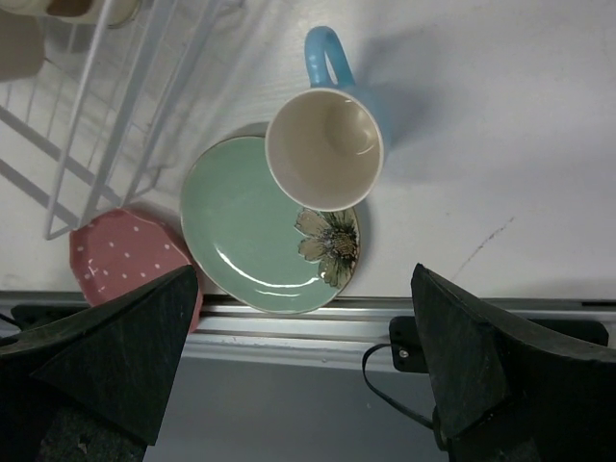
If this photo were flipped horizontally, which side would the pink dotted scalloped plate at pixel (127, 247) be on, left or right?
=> right
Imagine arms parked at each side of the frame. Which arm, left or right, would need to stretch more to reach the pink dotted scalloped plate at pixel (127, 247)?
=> right
